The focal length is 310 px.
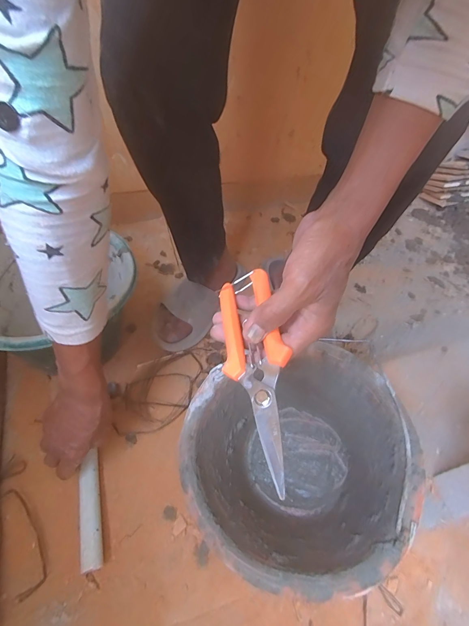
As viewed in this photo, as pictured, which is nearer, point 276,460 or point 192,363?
point 276,460

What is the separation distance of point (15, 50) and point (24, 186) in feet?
0.265

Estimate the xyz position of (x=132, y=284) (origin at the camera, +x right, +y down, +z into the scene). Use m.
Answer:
(-0.157, -0.044, 0.483)

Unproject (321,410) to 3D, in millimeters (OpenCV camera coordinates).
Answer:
(134, 150, 483)

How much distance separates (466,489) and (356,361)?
275 mm

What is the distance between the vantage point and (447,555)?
0.438 meters

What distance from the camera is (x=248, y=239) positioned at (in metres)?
0.838

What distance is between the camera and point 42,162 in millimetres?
199

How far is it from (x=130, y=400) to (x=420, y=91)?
1.771 feet

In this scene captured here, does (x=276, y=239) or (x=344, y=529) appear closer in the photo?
(x=344, y=529)

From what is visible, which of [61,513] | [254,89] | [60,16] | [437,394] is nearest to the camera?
[60,16]

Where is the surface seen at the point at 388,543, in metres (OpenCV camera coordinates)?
(0.141, 0.212, 0.287)

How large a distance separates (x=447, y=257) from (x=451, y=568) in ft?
2.288

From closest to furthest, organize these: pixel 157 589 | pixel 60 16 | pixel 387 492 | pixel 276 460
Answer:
pixel 60 16, pixel 276 460, pixel 387 492, pixel 157 589

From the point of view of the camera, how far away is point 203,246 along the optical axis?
523 millimetres

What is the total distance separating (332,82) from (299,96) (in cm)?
7.3

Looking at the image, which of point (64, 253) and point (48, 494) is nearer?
point (64, 253)

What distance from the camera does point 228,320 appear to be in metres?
0.290

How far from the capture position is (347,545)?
0.325 metres

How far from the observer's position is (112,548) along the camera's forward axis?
41.8cm

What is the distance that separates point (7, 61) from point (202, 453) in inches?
14.93

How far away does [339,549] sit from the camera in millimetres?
324

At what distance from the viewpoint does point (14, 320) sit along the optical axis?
555mm
